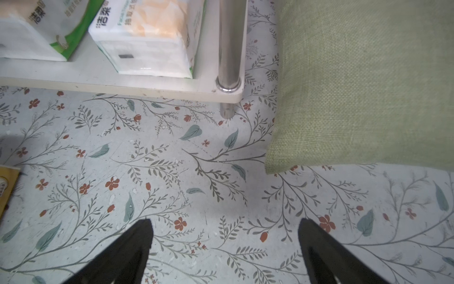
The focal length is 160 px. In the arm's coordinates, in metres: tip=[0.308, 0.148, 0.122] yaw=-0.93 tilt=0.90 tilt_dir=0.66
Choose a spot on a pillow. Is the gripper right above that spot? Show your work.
Pillow: pixel (356, 86)
Going straight down, the gripper lands at: (227, 224)
Offset right in the picture: about 0.113 m
Offset up in the picture: about 0.105 m
Picture right, in the arm's axes = (cos(yaw), sin(yaw)) = (cos(-0.93), sin(-0.93)) = (0.598, -0.802)
Picture up, in the arm's axes = (-sin(yaw), cos(yaw)) = (0.802, 0.598)
Move = offset right * picture right + offset up * picture up = 0.113 * (0.598, -0.802) + 0.105 * (0.802, 0.598) = (0.152, -0.028) m
Target = tip + move = (0.308, 0.148) + (0.152, -0.028) = (0.460, 0.120) m
Length of the move = sqrt(0.152^2 + (-0.028)^2) = 0.155 m
Lined up (within 0.02 m)? 0.155 >= 0.02, so no
